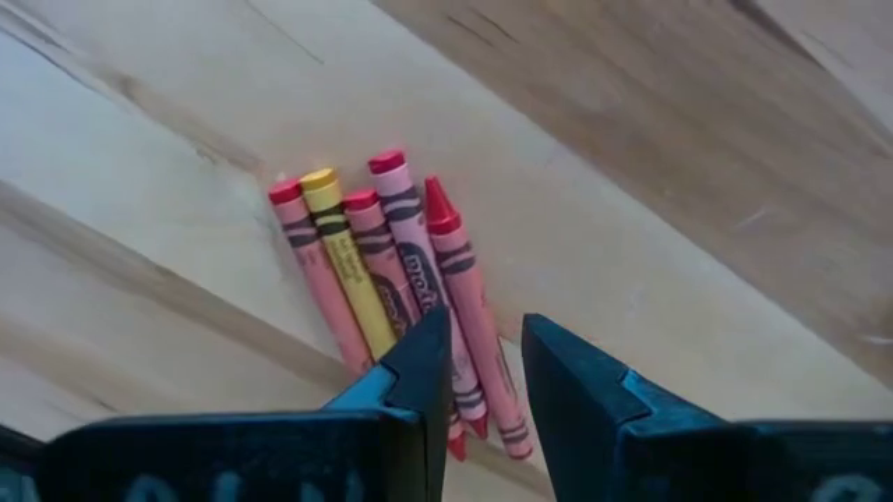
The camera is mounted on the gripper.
**Question:** If the gripper swept sideways toward the yellow crayon near (321, 186), which of its sides, left or right, would the gripper reach last, as seen from the camera?
**Answer:** left

**Question:** If a sheet slid horizontally across the camera's lens and covered the red-pink crayon near (456, 262) before the yellow crayon near (321, 186), which side did it come in from, left or right?
**Answer:** right

